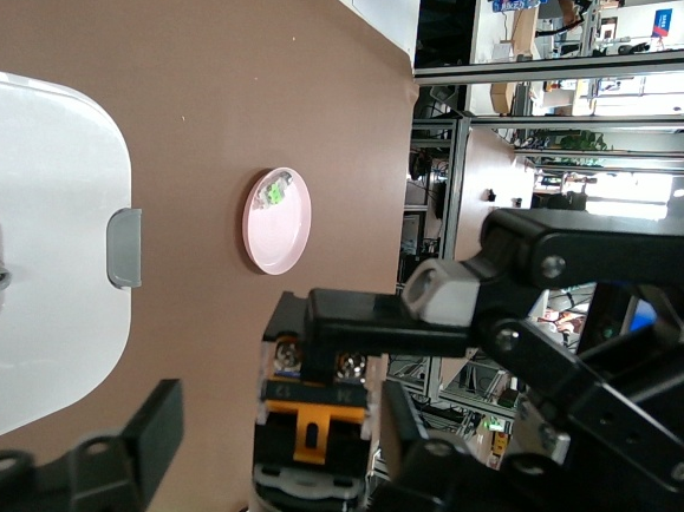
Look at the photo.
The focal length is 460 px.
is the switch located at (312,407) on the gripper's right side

Yes.

